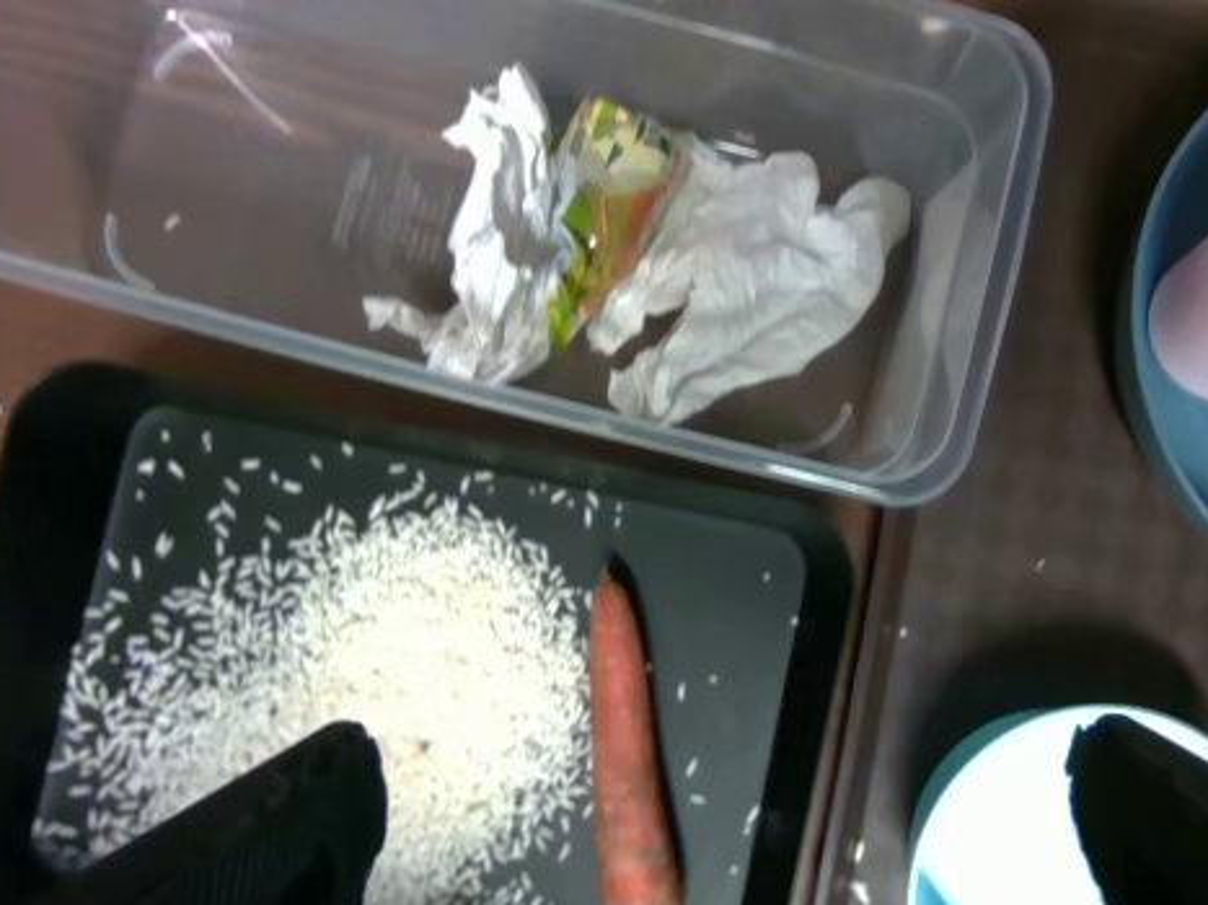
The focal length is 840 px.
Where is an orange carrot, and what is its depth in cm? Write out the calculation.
Location: (629, 813)
Endpoints: (592, 755), (656, 749)
Size in the image = √((656 - 592)² + (755 - 749)²) = 64 px
Actual size ≈ 2.1 cm
Depth = focal length · actual size / size in the image = 840 · 2.1 / 64 = 27.6 cm
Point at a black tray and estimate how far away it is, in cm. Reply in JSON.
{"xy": [97, 412], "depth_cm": 28.3}
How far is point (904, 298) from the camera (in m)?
0.31
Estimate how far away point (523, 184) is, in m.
0.27
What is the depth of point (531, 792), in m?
0.29
